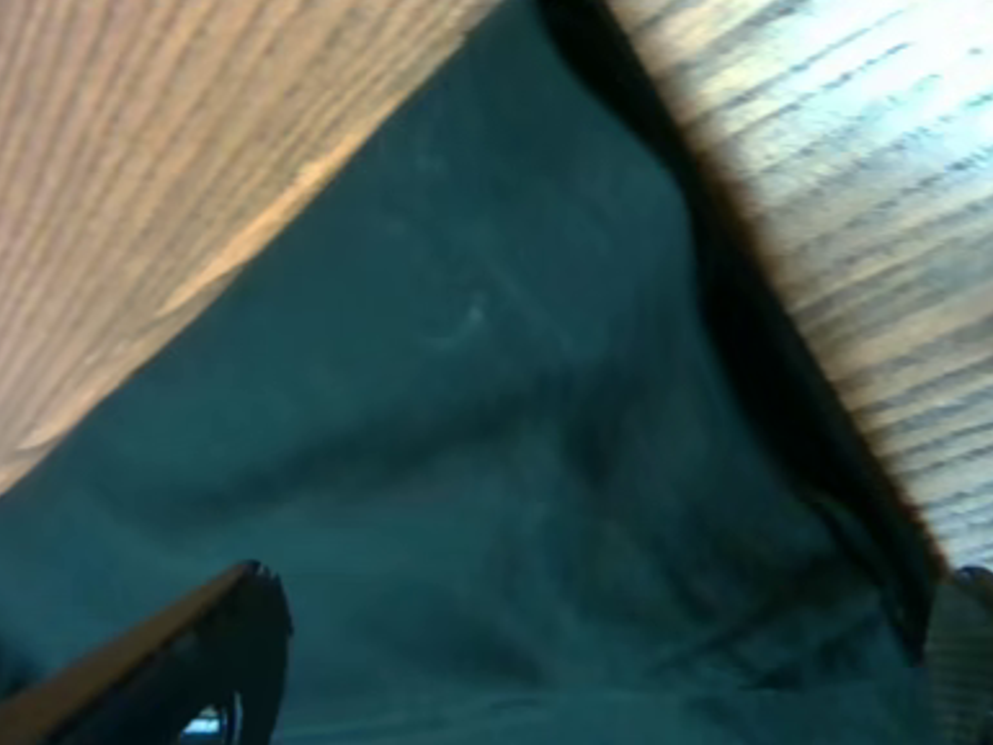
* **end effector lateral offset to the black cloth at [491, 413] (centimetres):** left 2.3
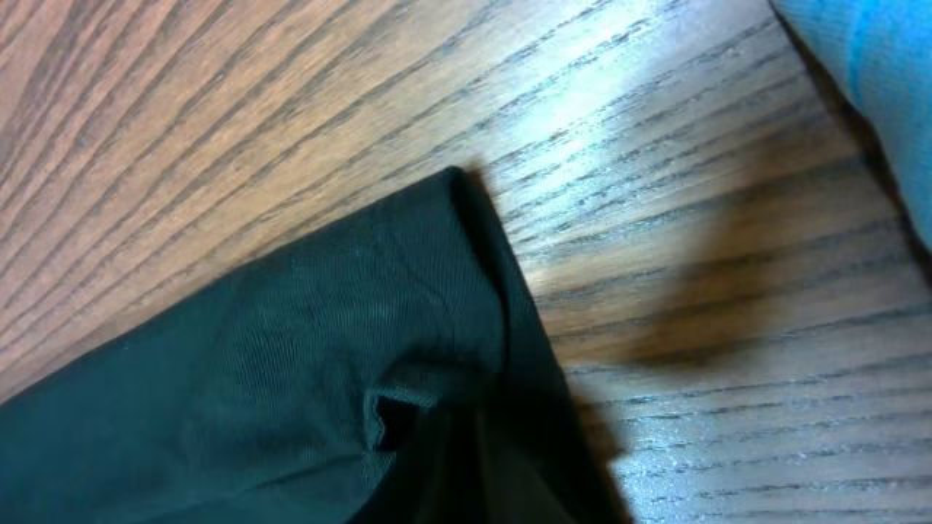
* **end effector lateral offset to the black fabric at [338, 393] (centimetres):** left 3.3
